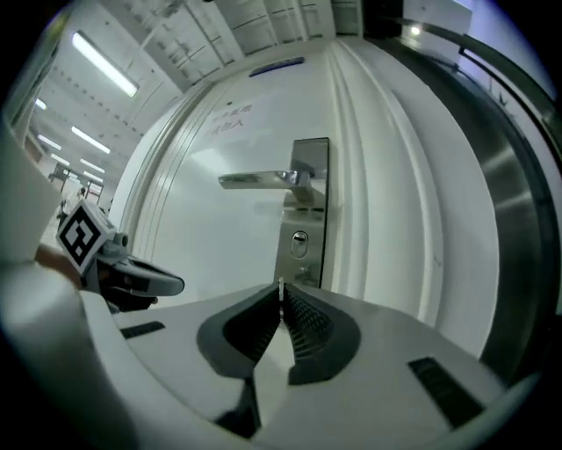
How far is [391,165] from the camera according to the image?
14.1 centimetres

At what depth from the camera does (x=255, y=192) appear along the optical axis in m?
0.25

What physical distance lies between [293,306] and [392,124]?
0.28 m

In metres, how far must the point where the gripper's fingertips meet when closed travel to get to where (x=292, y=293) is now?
0.02

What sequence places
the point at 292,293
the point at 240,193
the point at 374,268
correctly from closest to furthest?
the point at 292,293
the point at 374,268
the point at 240,193

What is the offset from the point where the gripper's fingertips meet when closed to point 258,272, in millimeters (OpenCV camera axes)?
(-32, 31, 102)

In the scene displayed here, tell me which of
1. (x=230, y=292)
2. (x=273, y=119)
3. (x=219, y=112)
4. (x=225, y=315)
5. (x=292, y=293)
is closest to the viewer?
(x=225, y=315)

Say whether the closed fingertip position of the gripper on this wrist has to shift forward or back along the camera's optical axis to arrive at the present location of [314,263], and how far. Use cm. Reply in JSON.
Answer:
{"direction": "forward", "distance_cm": 7.2}

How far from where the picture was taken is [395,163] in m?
0.14

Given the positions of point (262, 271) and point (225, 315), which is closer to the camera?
point (225, 315)

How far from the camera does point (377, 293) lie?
120mm

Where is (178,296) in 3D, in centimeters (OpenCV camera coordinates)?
(-25.4, 18.4, 25.1)

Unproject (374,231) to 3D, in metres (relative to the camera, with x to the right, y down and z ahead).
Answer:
(0.110, 0.012, 0.140)

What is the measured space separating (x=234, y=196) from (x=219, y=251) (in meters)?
0.12

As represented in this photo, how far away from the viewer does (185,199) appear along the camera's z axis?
32.5 cm

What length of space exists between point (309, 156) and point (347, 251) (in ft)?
0.58

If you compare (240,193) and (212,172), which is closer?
(240,193)

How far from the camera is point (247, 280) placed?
210mm

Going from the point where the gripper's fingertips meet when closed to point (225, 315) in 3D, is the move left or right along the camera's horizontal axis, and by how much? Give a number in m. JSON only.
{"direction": "left", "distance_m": 0.023}

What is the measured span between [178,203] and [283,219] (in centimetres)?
33.4

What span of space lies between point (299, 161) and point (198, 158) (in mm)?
339

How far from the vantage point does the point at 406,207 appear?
0.401ft

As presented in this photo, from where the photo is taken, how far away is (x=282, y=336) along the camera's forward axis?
169 millimetres

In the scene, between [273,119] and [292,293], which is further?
[273,119]

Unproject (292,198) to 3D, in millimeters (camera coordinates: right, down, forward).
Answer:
(17, -38, 214)

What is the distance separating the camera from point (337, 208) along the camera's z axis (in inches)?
7.40

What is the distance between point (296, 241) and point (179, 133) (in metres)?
0.84
